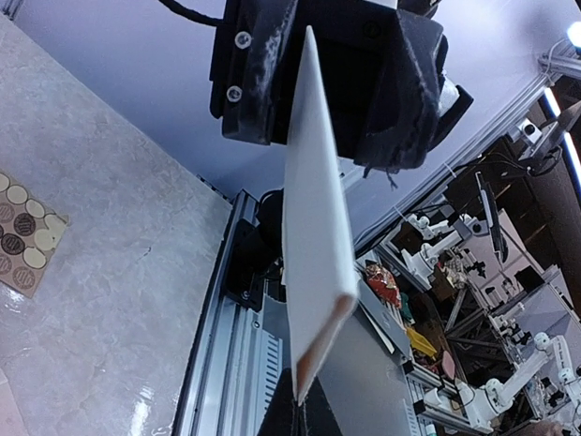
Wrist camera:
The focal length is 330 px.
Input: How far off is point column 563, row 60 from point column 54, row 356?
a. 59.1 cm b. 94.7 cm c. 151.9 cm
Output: b
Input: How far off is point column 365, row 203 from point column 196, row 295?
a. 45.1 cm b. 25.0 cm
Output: a
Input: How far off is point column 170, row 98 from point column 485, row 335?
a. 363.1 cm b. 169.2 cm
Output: a
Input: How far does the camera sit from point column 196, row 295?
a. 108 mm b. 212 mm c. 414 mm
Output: c
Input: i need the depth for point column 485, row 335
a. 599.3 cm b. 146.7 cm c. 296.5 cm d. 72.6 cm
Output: c
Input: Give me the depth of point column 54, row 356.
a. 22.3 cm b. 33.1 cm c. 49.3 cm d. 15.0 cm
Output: a
